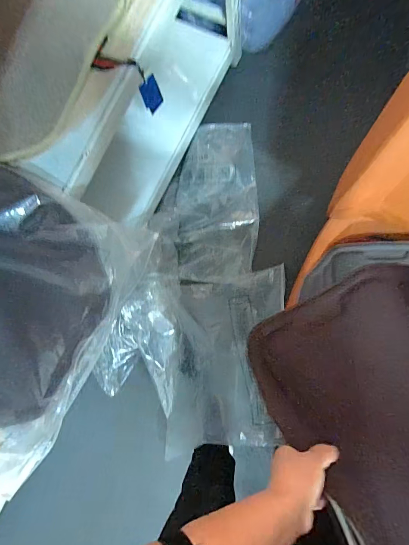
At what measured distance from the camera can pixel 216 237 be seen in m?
1.103

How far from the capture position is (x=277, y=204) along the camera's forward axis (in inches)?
43.03

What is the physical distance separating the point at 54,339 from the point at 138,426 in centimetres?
64.7

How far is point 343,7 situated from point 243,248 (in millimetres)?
738

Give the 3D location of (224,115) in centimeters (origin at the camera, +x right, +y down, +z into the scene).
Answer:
(7.2, -56.5, 118.5)

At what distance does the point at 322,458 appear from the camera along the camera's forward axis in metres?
0.367

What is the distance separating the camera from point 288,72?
42.51 inches

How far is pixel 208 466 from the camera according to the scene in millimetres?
871

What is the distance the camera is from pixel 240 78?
45.08 inches

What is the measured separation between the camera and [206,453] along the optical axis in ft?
2.872

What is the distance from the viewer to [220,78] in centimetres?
109.7

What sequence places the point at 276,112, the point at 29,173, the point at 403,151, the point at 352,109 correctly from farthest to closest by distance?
the point at 276,112
the point at 352,109
the point at 29,173
the point at 403,151

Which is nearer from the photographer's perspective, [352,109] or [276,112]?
[352,109]

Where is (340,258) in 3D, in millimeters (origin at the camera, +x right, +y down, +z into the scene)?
(362, -36, 879)

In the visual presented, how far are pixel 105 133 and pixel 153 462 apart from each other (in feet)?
3.212

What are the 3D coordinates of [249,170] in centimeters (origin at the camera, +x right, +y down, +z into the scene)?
(15.4, -34.4, 111.5)

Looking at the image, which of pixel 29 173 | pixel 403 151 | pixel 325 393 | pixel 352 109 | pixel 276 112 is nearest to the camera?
pixel 325 393

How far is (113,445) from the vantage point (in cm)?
111.1

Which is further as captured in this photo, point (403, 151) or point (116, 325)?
point (116, 325)

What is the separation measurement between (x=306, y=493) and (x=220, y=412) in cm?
73.5

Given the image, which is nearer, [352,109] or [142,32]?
[142,32]

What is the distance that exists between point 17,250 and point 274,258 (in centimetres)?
73.1

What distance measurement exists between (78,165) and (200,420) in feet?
2.682
